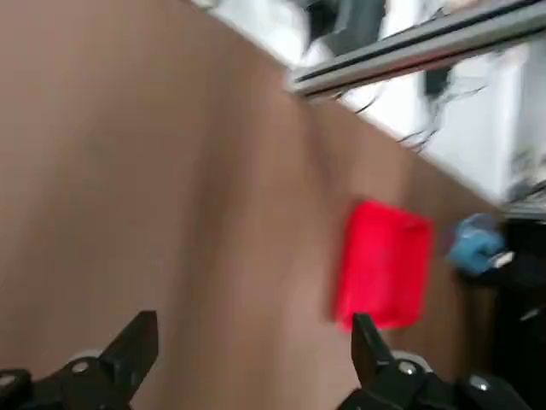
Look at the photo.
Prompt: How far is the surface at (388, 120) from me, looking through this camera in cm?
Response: 69.9

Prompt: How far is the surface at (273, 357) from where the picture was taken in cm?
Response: 54.6

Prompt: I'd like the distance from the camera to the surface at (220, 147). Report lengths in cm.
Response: 46.2

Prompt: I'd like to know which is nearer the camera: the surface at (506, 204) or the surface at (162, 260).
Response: surface at (162, 260)

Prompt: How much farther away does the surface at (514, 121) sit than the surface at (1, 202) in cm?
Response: 79.0

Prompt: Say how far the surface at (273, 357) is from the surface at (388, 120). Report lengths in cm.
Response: 51.9

